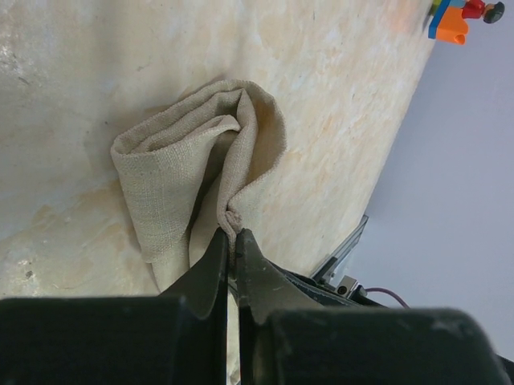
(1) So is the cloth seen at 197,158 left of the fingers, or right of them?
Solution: left
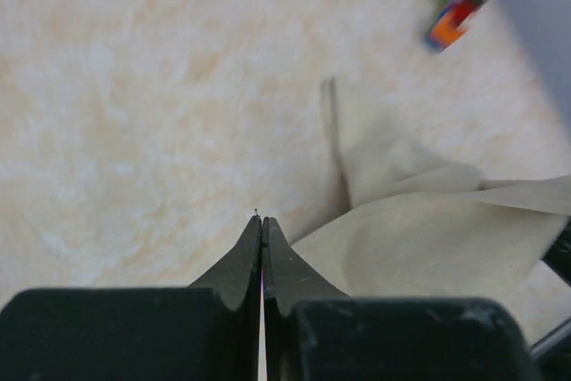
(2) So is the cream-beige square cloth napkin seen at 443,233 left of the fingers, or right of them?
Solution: right
